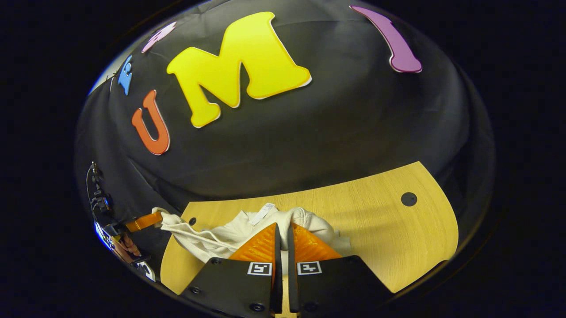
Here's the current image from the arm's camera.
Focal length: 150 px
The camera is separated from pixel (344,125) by 33 centimetres.
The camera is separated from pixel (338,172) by 43 centimetres.
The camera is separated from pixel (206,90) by 29 centimetres.
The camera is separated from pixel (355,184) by 42 centimetres.
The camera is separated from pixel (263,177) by 48 centimetres.
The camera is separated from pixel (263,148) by 40 centimetres.
